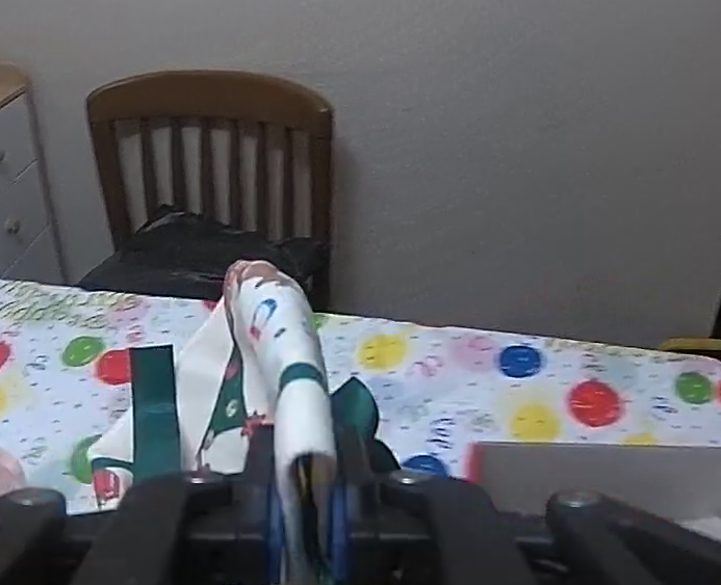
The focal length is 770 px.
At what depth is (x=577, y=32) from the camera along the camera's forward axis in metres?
1.146

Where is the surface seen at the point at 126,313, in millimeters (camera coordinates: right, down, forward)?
(-209, 19, 672)

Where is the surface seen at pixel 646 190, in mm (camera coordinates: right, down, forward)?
(497, -172, 1273)

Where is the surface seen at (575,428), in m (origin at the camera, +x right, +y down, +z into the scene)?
(0.156, 0.099, 0.542)

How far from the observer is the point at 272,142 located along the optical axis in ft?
4.110

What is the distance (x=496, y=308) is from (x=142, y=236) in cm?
65.2

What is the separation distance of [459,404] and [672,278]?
0.943 metres

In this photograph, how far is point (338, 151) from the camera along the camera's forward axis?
129.5 cm

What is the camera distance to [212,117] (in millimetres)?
1253

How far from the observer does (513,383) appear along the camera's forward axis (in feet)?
1.931

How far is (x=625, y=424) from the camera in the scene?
54.5 centimetres

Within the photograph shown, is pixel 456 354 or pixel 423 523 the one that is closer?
pixel 423 523

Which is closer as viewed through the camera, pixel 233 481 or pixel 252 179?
pixel 233 481

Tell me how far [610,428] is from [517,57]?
79.6 centimetres

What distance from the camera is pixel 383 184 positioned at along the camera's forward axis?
4.325ft

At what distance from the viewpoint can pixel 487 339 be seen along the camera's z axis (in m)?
0.636

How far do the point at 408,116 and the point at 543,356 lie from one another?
72.5 cm

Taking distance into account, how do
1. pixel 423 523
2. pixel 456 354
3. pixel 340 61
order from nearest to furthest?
pixel 423 523 → pixel 456 354 → pixel 340 61

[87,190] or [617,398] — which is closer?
[617,398]

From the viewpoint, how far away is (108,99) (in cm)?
123.2

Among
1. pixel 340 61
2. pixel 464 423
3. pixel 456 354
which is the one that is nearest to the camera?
pixel 464 423

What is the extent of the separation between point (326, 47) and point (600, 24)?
0.444 m

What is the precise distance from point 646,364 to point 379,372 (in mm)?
219
